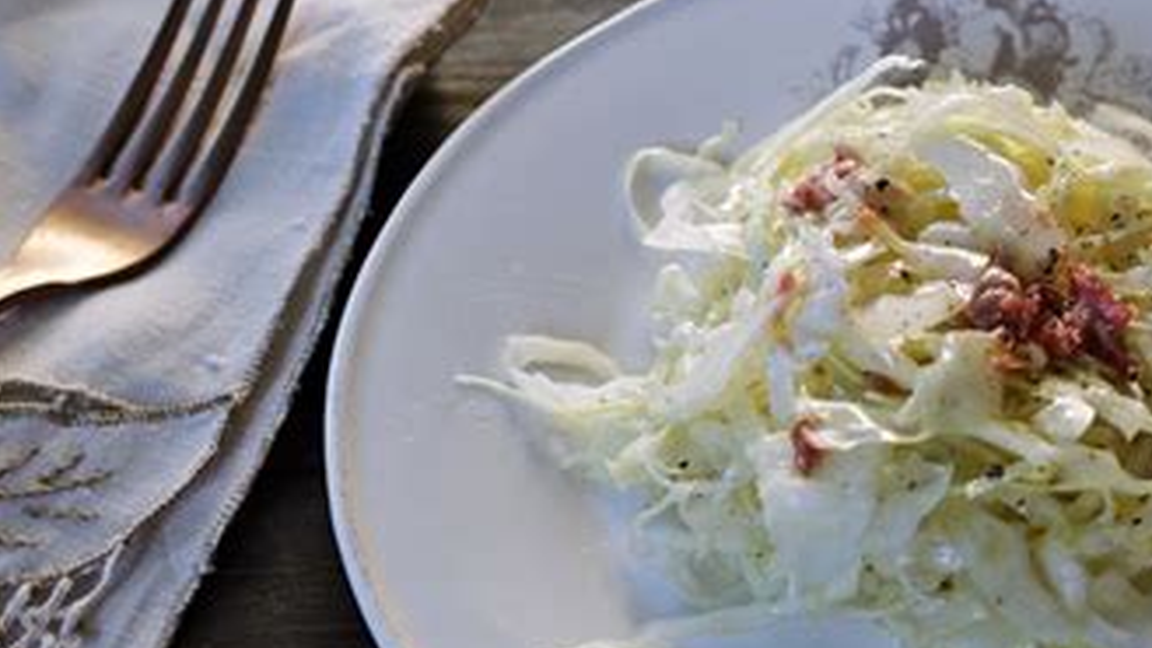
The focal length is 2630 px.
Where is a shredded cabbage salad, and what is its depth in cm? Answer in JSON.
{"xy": [992, 383], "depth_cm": 45.6}
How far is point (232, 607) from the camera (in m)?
0.472
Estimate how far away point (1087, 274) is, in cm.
46.8
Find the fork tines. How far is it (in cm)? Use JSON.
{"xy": [201, 71], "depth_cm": 56.0}
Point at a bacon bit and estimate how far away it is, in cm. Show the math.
Position in the image: (1052, 316)
Endpoints: (968, 306), (1125, 327)
Apparent size = sqrt((1125 - 968)**2 + (327 - 306)**2) = 158 px
Actual size ~ 2.8 cm
Depth = focal length * actual size / apparent size = 2630 * 2.8 / 158 = 46.6 cm
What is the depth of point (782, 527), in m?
0.445
